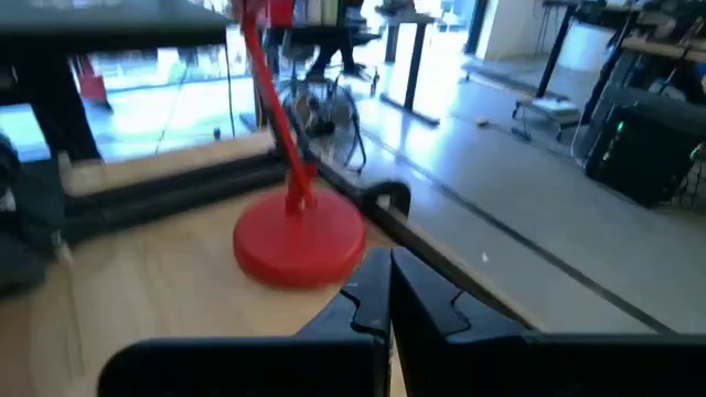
Depth estimate for the spot at pixel (682,278), please. 1.81 m.
What's the camera depth reading for the spot at pixel (513,22)? 4.73 m.
Which sits in front relative to the camera, the spot at pixel (103,342) or the spot at pixel (539,193)? The spot at pixel (103,342).
Looking at this photo, would you say the spot at pixel (646,24) is nearer to the camera than the spot at pixel (666,133)? No.
